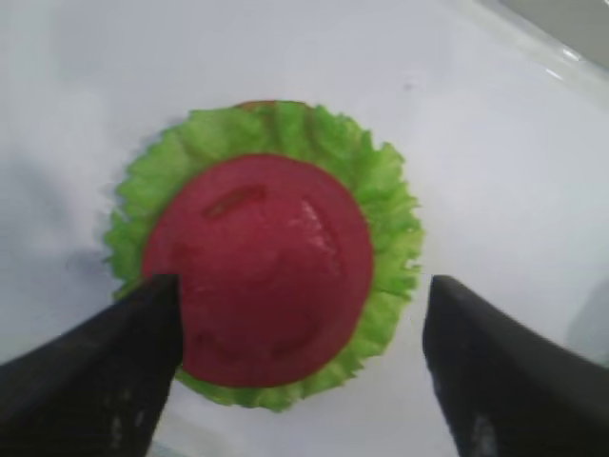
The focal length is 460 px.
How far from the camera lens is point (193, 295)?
0.149 metres

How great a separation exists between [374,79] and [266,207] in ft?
0.259

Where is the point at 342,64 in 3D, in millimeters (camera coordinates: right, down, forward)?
(14, -61, 191)

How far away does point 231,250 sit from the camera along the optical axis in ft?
0.486

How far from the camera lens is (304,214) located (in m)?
0.152

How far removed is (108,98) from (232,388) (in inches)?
4.77

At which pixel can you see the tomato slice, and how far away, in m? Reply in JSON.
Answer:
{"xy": [259, 267], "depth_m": 0.148}

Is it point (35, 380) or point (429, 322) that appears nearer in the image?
point (35, 380)

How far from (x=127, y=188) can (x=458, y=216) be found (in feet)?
0.435

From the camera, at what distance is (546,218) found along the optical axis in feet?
0.660

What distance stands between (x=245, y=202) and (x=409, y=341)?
0.327 feet

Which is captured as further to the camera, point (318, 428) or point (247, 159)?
point (318, 428)

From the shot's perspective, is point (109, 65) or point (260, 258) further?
point (109, 65)

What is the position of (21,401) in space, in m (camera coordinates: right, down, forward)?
(-0.037, 0.024, 0.060)

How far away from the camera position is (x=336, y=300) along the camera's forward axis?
157 mm

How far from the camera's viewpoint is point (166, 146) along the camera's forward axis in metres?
0.167

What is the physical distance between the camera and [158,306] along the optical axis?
0.339 feet

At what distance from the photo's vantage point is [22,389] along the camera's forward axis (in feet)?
0.212
